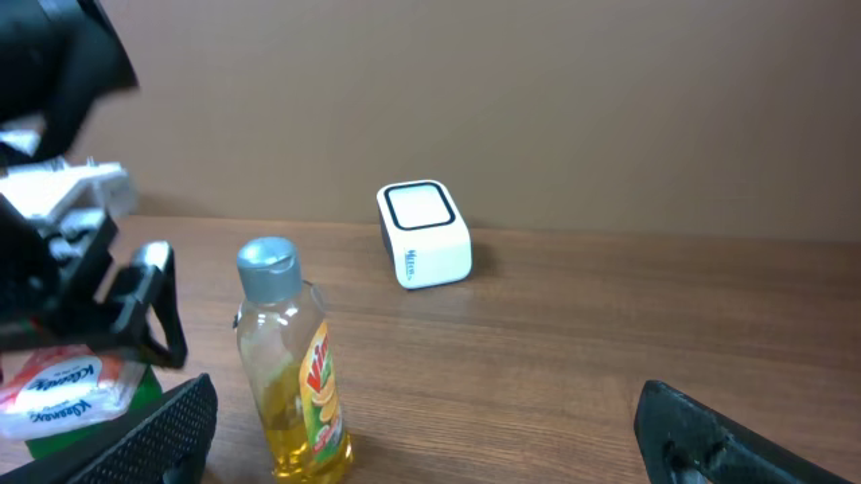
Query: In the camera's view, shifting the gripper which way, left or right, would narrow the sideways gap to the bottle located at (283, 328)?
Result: left
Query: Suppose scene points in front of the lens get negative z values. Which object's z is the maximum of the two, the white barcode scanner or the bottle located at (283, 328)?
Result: the bottle
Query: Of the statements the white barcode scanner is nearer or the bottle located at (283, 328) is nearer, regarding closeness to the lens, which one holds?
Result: the bottle is nearer
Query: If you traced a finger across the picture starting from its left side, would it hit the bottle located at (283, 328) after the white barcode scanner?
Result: no
